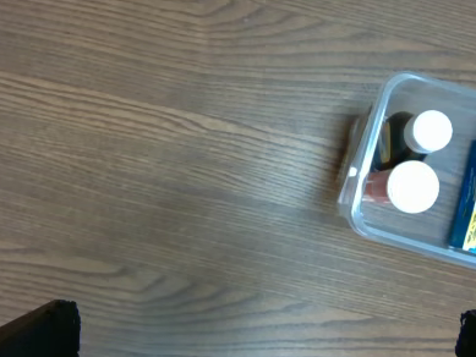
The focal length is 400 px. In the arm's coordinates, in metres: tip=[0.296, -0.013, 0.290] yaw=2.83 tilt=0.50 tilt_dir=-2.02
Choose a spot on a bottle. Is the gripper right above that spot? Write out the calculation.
Bottle: at (416, 135)
Going straight down, the gripper lands at: (243, 229)
Error right in the picture ≈ 0.122 m
Error up in the picture ≈ 0.077 m
Picture right, in the arm's axes = (cos(yaw), sin(yaw)) = (cos(2.83), sin(2.83)) = (-0.952, 0.307)
Picture up, in the arm's axes = (-sin(yaw), cos(yaw)) = (-0.307, -0.952)
Move = error right × picture right + error up × picture up = 0.122 × (-0.952, 0.307) + 0.077 × (-0.307, -0.952) = (-0.140, -0.036) m
New position = tip + move = (0.296, -0.013) + (-0.140, -0.036) = (0.156, -0.049) m
Distance to move = √((-0.140)² + (-0.036)²) = 0.145 m
Lined up (within 0.02 m)? 0.145 ≥ 0.02, so no
